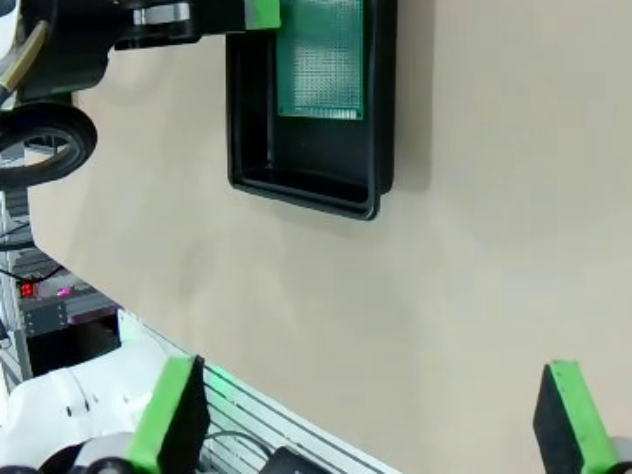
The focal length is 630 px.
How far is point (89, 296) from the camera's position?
2034mm

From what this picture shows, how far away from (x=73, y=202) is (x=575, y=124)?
0.641 meters

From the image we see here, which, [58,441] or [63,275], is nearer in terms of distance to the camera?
[58,441]

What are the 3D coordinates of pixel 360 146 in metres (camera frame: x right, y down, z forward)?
(0.027, -0.056, 0.380)

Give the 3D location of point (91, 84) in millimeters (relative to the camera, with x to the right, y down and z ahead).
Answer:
(-128, -84, 327)

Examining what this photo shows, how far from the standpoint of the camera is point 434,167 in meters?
0.343

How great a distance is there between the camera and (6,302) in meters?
1.777

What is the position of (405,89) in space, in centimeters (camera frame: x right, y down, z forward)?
(5.1, -8.5, 34.7)

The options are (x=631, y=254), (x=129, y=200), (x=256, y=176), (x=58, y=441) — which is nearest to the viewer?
(x=631, y=254)

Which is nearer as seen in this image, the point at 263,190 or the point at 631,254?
the point at 631,254

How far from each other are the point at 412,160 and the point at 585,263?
0.118m

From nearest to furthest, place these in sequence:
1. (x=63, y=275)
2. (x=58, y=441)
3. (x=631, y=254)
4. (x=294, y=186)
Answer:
(x=631, y=254)
(x=294, y=186)
(x=58, y=441)
(x=63, y=275)

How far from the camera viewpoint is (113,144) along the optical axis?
0.635 m

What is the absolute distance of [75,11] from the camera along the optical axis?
29.0 cm

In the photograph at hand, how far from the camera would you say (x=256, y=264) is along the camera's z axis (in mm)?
482

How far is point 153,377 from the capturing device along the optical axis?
2.938ft

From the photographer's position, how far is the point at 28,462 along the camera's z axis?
74.4 centimetres

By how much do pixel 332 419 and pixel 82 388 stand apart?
513mm

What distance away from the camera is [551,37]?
0.904ft

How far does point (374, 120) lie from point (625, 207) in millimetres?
141

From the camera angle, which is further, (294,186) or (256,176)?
(256,176)

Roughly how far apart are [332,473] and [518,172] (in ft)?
1.677

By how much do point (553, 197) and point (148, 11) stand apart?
0.236 metres
